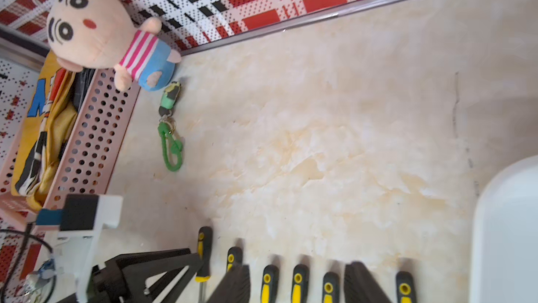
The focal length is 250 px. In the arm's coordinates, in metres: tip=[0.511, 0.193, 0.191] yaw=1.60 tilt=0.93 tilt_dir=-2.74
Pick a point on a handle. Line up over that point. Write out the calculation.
Handle: pixel (299, 287)
Going straight down, the gripper lands at: (371, 263)
Error right in the picture ≈ -0.071 m
Error up in the picture ≈ -0.022 m
Picture right, in the arm's axes = (cos(yaw), sin(yaw)) = (cos(1.60), sin(1.60)) = (-0.029, 1.000)
Picture up, in the arm's axes = (-sin(yaw), cos(yaw)) = (-1.000, -0.029)
Move = error right * picture right + error up * picture up = -0.071 * (-0.029, 1.000) + (-0.022) * (-1.000, -0.029) = (0.024, -0.070) m
Target = tip + move = (0.511, 0.193) + (0.024, -0.070) = (0.535, 0.123) m
Distance to move = sqrt(0.024^2 + (-0.070)^2) = 0.074 m
Already lined up (within 0.02 m)? 0.074 >= 0.02, so no
